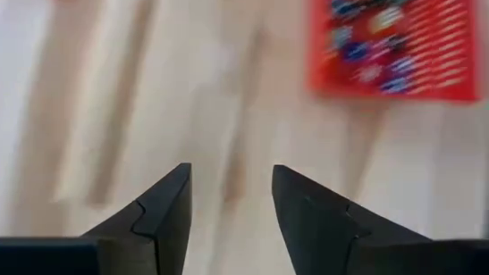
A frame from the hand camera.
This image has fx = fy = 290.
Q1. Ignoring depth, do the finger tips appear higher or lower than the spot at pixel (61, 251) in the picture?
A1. higher

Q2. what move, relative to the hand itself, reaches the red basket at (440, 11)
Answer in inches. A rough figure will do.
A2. right: 7 inches, then up: 3 inches, then forward: 6 inches

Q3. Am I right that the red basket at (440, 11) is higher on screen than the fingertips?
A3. yes

